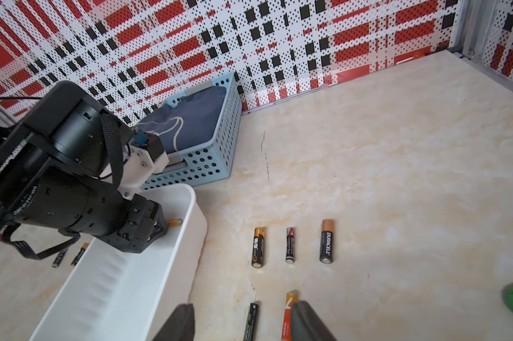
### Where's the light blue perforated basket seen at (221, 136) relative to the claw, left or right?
left

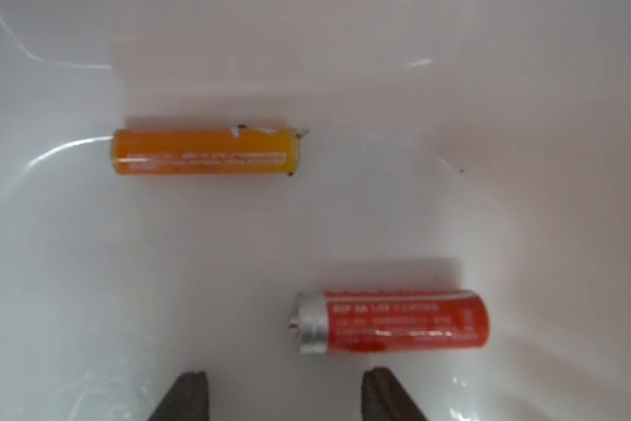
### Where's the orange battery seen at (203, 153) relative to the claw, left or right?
left

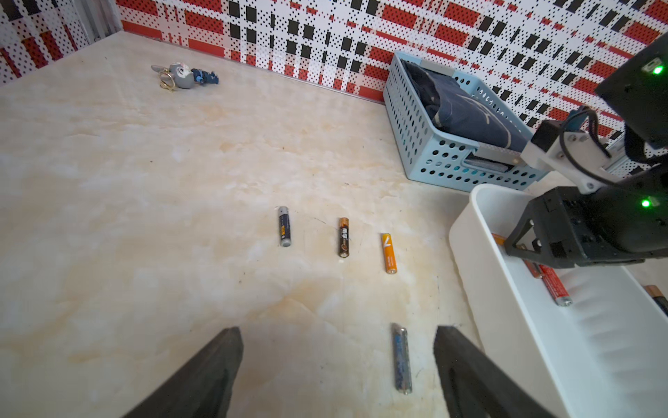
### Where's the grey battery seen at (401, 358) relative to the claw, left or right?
right

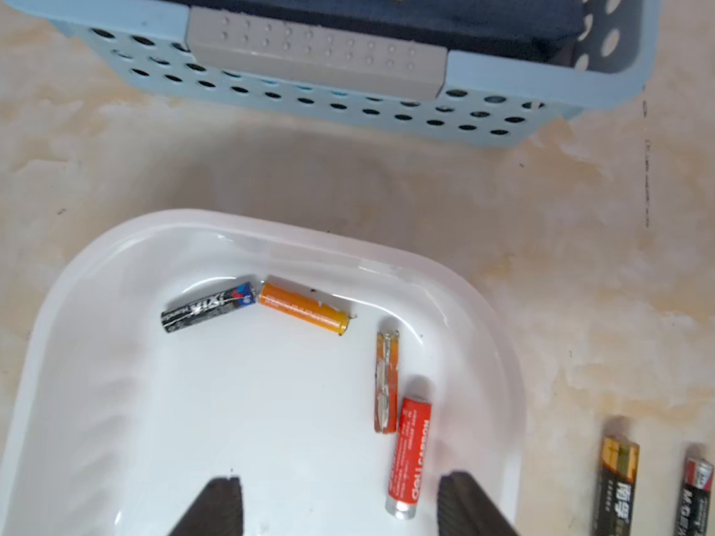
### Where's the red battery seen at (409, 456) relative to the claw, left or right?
right

